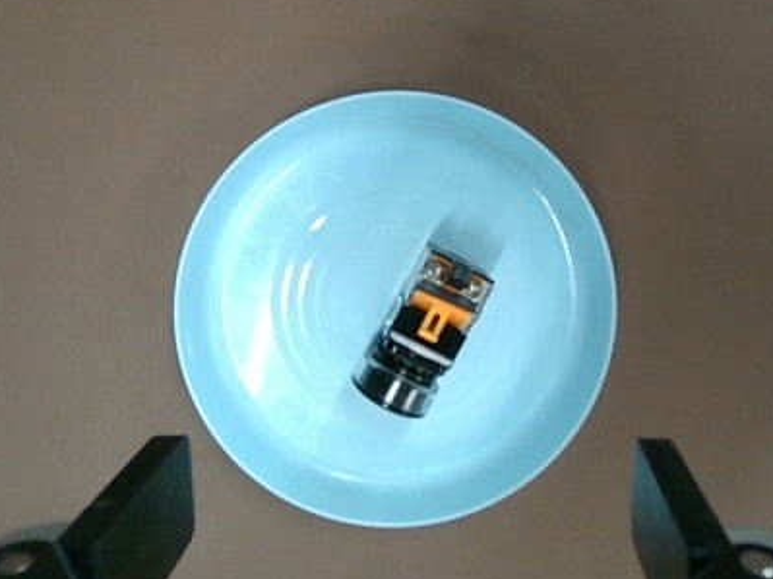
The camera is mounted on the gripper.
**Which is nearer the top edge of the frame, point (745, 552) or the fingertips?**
The fingertips

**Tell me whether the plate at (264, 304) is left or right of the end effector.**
Left

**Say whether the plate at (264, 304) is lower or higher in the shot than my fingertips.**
Higher

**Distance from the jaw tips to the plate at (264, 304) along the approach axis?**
15.6 centimeters

